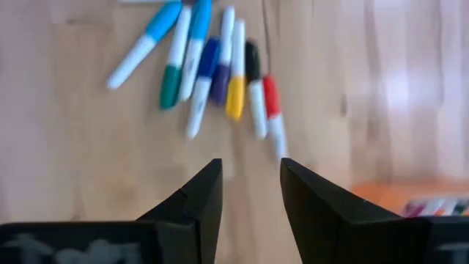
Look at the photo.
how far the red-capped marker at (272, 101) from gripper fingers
12.4 cm away.
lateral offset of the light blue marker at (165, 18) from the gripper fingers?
My estimate is 6.5 cm left.
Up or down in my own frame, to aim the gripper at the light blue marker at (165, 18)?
To aim directly at the light blue marker at (165, 18), the end effector must shift, in its own frame, up.
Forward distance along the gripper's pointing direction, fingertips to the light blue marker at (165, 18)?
The light blue marker at (165, 18) is 11.6 cm ahead.
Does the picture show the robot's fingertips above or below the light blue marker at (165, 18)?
The robot's fingertips appear below the light blue marker at (165, 18) in the picture.
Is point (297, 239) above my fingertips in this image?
No.
